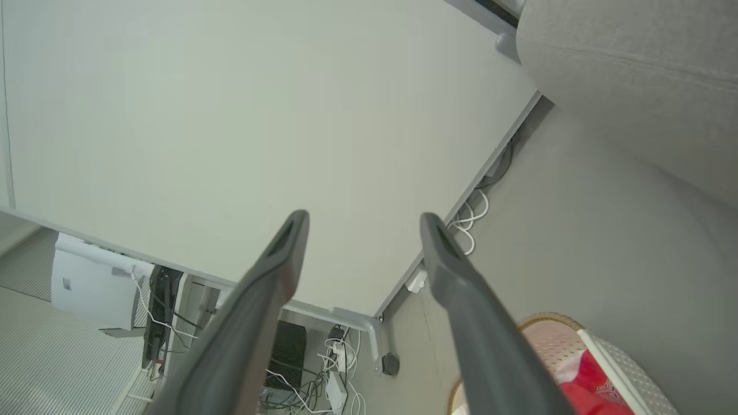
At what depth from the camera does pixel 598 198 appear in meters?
0.53

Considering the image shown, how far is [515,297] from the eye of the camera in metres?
0.63

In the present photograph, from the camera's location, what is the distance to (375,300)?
103.2cm

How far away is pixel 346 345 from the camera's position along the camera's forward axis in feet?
4.55

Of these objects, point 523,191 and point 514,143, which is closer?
point 523,191

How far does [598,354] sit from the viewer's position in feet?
0.98

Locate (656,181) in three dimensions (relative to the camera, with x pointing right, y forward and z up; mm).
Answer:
(485, 448, 39)

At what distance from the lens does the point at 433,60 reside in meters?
0.64

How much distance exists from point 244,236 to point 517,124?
0.83m

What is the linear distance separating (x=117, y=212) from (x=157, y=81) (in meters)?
0.42

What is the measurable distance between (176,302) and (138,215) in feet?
1.28

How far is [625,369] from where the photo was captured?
298 mm

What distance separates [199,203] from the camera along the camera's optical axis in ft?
2.57

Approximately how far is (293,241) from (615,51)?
29.9 cm

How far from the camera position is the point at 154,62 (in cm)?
59.9

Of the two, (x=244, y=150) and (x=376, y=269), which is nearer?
(x=244, y=150)

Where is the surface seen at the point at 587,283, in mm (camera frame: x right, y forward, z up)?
(399, 496, -141)

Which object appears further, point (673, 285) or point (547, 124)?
point (547, 124)

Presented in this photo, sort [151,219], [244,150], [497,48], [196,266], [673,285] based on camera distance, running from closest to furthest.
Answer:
[673,285], [497,48], [244,150], [151,219], [196,266]

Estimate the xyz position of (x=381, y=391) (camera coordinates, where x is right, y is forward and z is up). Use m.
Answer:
(0.051, 0.985, -0.660)

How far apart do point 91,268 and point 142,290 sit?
174mm

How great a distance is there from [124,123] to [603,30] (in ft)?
2.95

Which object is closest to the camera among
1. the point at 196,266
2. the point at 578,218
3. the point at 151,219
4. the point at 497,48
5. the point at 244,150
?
the point at 578,218
